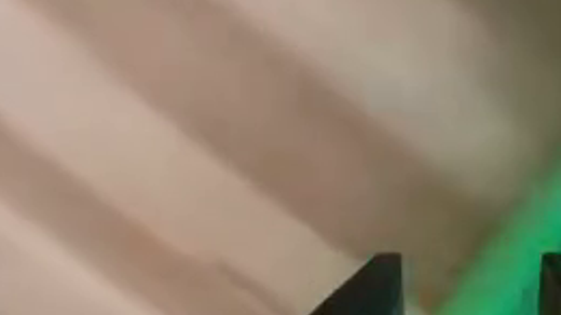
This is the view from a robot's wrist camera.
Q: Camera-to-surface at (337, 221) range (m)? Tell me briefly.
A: About 0.189 m.
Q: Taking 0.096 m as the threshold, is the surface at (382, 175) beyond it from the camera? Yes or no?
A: yes
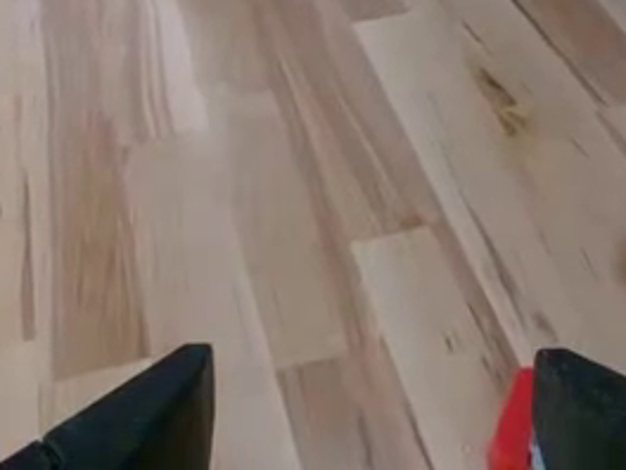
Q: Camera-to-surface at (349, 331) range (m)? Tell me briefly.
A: About 0.298 m.
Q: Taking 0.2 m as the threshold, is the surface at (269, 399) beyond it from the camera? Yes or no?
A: yes
